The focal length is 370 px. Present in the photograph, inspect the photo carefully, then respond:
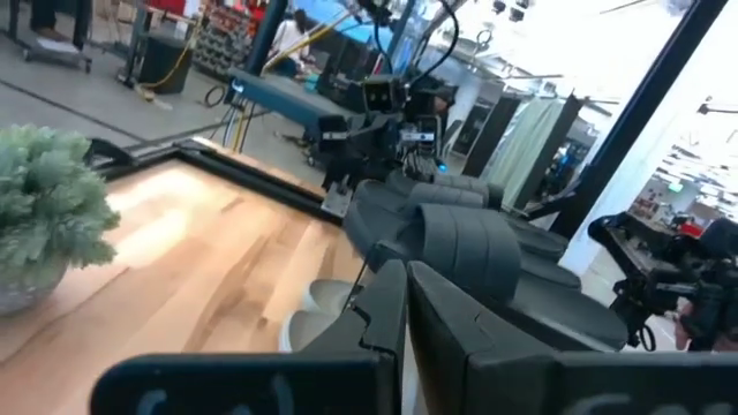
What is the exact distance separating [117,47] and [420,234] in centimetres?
535.6

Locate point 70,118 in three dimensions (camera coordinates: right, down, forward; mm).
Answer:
(-2191, -680, 2685)

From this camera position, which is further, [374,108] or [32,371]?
[374,108]

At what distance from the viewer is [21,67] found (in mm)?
3125

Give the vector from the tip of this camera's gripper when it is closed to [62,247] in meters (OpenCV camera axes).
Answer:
(-0.225, 0.006, 0.147)

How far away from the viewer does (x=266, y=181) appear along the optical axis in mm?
736

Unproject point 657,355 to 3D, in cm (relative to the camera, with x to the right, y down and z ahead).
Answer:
(2.8, 1.4, 3.6)

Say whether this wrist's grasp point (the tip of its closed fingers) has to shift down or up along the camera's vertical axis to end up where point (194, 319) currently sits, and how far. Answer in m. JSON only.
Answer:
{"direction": "down", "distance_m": 0.086}

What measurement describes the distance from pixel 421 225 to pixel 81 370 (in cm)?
27.4

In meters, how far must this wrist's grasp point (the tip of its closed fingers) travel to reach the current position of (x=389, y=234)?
0.16

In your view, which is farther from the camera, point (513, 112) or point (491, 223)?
point (513, 112)

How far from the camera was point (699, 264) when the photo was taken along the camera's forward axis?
0.71 meters

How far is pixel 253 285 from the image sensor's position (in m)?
0.44

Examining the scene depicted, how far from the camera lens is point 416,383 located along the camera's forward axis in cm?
33.3

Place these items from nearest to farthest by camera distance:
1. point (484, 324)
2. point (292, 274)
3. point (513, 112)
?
point (484, 324) → point (292, 274) → point (513, 112)

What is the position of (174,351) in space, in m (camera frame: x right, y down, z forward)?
(-0.170, 0.120, 0.320)

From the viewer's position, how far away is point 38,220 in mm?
245

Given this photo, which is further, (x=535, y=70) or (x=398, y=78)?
(x=535, y=70)

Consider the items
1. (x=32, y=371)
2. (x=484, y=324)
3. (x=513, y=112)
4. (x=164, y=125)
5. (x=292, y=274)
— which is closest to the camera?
(x=484, y=324)

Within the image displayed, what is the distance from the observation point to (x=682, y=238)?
76.8 cm

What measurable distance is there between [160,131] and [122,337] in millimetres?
3372

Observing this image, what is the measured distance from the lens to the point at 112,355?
11.49 inches

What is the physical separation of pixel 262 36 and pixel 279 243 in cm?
73.3

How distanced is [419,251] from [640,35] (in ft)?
17.40

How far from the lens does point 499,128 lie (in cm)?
445.2

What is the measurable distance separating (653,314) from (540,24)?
4.73 m

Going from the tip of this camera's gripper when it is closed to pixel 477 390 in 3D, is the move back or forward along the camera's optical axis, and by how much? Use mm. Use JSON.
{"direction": "back", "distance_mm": 56}
